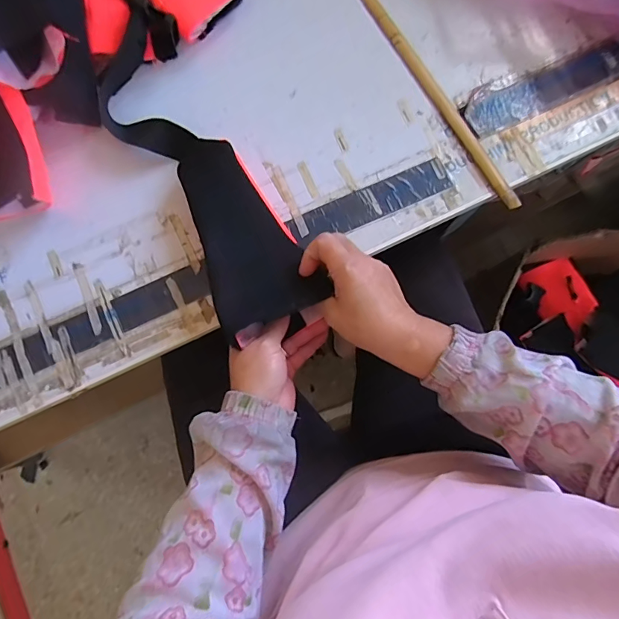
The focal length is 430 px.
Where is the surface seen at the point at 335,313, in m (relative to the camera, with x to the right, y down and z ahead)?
(0.024, 0.003, 0.392)

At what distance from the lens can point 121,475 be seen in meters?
1.10

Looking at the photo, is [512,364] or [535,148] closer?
[512,364]

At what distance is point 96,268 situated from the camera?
462mm

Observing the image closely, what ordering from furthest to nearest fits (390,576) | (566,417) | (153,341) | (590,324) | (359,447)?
(590,324) → (359,447) → (153,341) → (566,417) → (390,576)

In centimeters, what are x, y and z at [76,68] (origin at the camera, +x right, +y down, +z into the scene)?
(-24.9, -25.6, 45.0)

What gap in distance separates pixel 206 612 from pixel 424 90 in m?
0.54

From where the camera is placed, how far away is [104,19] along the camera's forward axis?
1.556 ft

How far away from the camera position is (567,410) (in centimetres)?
33.8

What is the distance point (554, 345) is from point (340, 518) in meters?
0.63

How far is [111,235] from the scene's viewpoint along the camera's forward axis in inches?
18.46

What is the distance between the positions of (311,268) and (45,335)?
287mm

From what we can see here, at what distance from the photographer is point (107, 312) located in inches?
17.92

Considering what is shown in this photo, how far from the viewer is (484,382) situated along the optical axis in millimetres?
360

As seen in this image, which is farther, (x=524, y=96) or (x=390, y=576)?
(x=524, y=96)

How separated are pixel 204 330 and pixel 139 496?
0.82 metres

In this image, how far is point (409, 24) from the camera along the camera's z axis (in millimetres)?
509

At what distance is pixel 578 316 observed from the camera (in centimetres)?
83.4

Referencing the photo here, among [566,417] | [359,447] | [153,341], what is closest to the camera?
[566,417]

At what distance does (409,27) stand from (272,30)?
0.538 feet

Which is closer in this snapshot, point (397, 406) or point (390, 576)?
point (390, 576)

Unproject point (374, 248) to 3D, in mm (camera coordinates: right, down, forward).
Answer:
(71, -67, 477)

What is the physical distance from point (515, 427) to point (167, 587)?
285 mm
